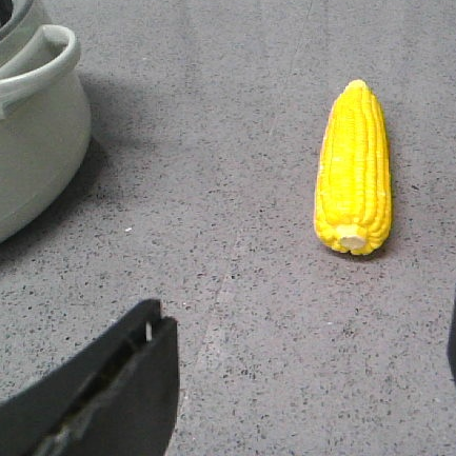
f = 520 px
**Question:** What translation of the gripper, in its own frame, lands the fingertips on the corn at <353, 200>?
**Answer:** It's 2.9 centimetres right, 5.0 centimetres down and 20.7 centimetres forward.

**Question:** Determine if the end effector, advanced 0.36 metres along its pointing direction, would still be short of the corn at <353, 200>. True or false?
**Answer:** False.

